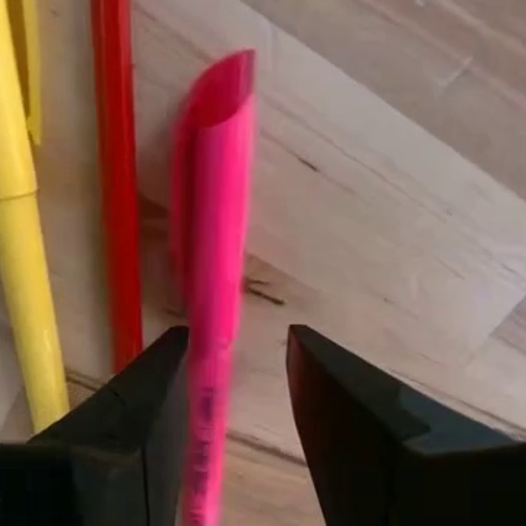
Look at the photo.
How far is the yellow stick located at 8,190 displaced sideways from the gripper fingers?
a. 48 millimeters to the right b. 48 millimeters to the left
b.
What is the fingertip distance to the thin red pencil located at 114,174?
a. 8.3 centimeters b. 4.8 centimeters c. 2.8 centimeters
b.
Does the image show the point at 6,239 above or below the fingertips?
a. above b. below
a.
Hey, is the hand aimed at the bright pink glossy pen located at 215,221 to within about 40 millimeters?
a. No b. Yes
b.
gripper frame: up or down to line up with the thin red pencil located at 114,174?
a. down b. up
b.
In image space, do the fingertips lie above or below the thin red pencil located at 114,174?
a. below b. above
a.
